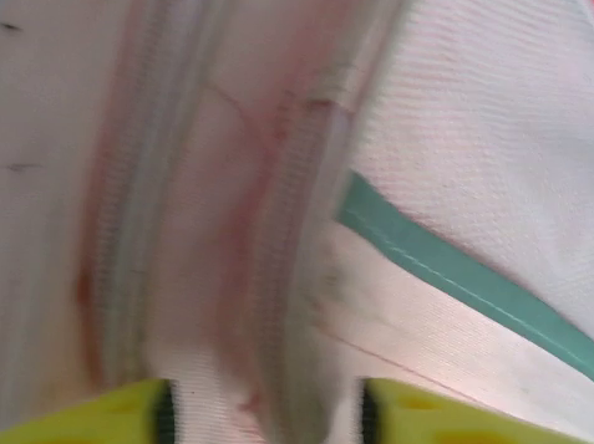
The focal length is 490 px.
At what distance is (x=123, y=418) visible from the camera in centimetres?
7.3

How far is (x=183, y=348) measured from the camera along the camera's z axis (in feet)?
0.364

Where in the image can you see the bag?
[234, 173]

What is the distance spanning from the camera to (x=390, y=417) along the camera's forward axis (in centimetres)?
7.5

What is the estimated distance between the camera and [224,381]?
0.373 ft

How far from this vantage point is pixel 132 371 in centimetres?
10.7

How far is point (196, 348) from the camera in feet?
0.367

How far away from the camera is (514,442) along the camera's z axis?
0.069 metres

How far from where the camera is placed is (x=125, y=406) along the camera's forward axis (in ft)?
0.254
